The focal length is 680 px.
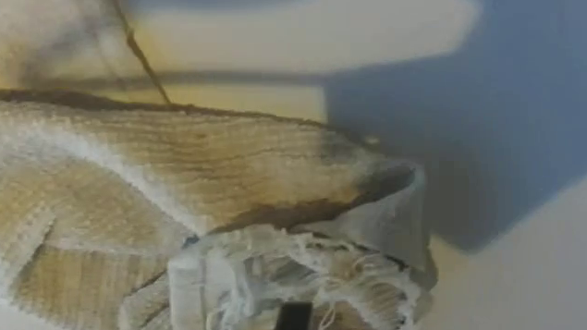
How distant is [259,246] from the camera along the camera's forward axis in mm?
275

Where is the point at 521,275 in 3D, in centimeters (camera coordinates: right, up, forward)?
(13.7, -6.6, 39.0)

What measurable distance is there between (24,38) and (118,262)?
0.104 metres

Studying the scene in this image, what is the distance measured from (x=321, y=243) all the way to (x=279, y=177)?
0.038m

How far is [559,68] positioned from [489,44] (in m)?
0.041

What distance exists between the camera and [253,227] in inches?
11.08

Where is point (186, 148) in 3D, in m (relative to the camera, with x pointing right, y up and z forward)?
(-0.044, 0.006, 0.290)

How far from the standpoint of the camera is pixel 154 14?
0.289 meters

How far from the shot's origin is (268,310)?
28.5 centimetres

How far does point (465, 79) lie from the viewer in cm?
32.0

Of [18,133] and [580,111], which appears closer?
[18,133]

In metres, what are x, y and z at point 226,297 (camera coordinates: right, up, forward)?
(-0.028, -0.056, 0.288)

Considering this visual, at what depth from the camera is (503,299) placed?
0.398 metres

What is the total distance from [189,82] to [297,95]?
4.7 centimetres

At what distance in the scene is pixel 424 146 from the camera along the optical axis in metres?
0.335

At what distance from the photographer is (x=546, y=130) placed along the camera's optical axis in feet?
1.113

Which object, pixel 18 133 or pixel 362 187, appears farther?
pixel 362 187

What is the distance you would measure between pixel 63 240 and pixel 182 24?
0.103 m

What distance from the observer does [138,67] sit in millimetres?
293

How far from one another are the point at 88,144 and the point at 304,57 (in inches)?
3.85

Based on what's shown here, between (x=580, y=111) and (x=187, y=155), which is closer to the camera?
(x=187, y=155)
